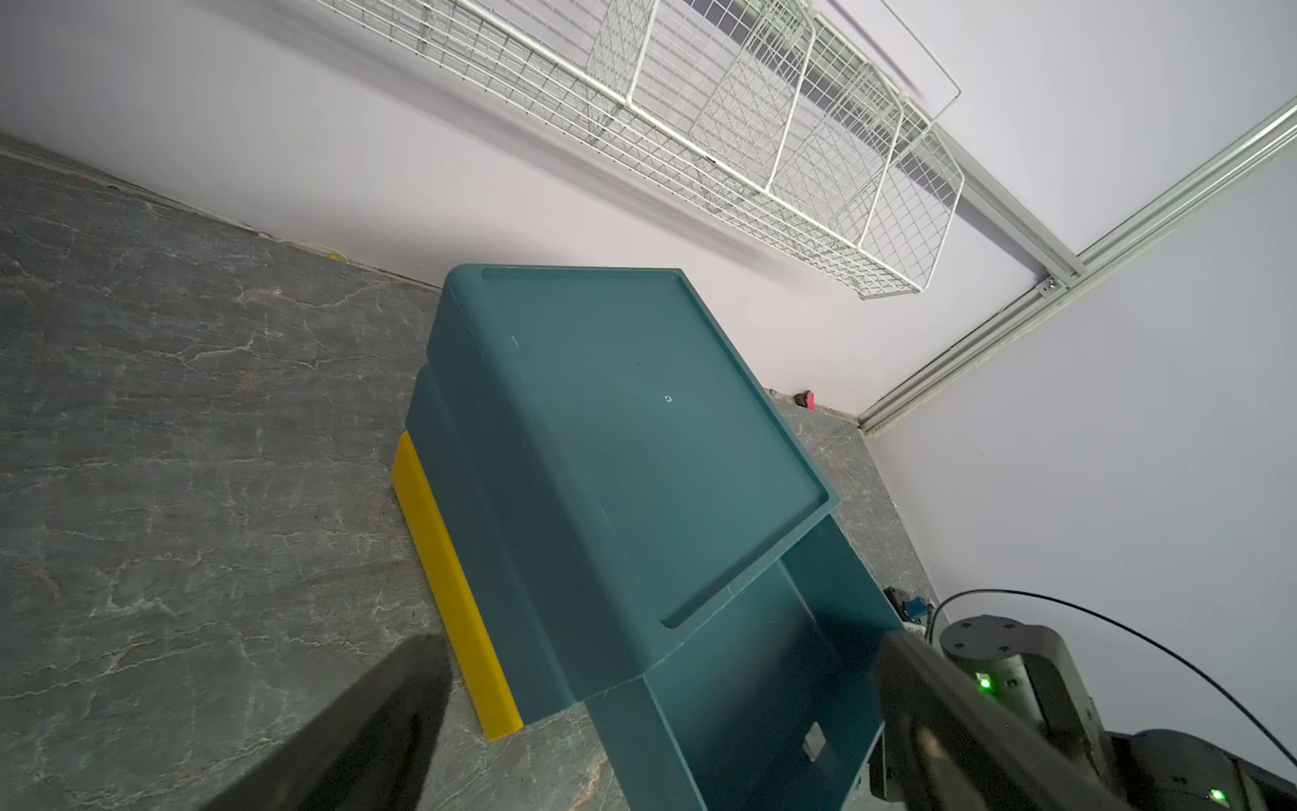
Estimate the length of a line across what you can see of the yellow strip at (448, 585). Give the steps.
Actual size ≈ 19.6 cm
Opposite edges: (396, 453), (507, 735)
Size in pixels = √((507 - 396)² + (735 - 453)²) = 303 px
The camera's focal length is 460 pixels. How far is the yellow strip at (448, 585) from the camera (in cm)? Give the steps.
Distance from the camera = focal length × actual size / size in pixels = 460 × 19.6 / 303 = 29.8 cm
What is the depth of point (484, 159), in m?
0.45
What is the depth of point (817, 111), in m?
0.45
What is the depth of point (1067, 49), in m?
0.45
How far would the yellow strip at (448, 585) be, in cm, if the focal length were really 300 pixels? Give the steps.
Distance from the camera = focal length × actual size / size in pixels = 300 × 19.6 / 303 = 19.4 cm
